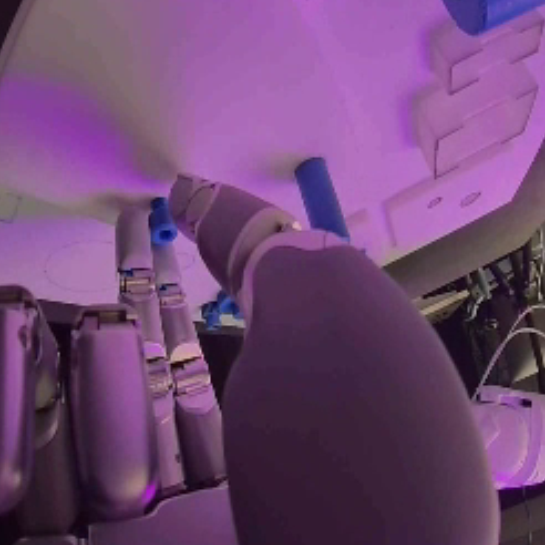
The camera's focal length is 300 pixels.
estimated depth of the spot at pixel 153,27: 0.083 m
sensor-to-spot at pixel 484,109 distance: 0.134 m
nearest pick (the spot at pixel 47,136, the spot at pixel 67,209): the spot at pixel 47,136
the spot at pixel 25,191 or the spot at pixel 386,162 in front: the spot at pixel 25,191
the spot at pixel 65,258 depth: 0.160 m
estimated 3D distance, the spot at pixel 47,136 to the spot at pixel 153,27: 0.055 m
